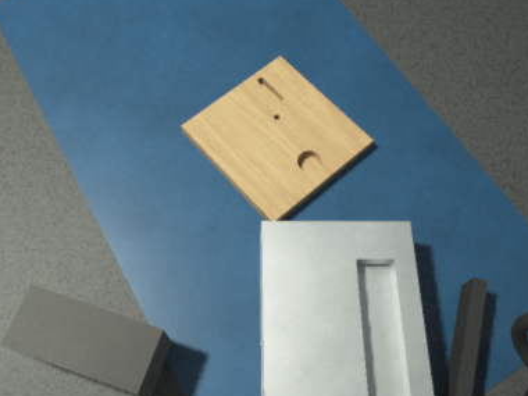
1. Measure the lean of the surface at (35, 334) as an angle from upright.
90°.
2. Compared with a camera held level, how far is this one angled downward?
65°.
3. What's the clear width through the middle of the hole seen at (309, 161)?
20 millimeters.
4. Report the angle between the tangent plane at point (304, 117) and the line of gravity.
90°.
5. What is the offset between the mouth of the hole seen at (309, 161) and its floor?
8 millimeters.
